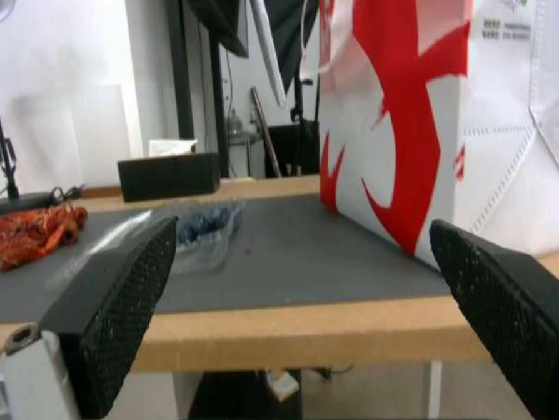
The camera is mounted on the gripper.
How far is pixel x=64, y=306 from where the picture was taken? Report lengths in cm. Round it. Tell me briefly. Along the camera's viewing axis, pixel x=64, y=306 is 7 cm out.
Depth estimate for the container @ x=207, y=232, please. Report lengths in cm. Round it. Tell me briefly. The container @ x=207, y=232 sits 43 cm from the camera.
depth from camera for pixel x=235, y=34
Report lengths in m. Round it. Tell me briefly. Along the camera's viewing axis, pixel x=235, y=34 is 1.31 m out.
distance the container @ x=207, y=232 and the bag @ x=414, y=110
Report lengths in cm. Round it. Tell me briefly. From the container @ x=207, y=232 to the bag @ x=414, y=110 it is 28 cm.
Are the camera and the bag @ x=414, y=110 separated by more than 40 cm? nope
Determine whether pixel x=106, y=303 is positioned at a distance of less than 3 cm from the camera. nope
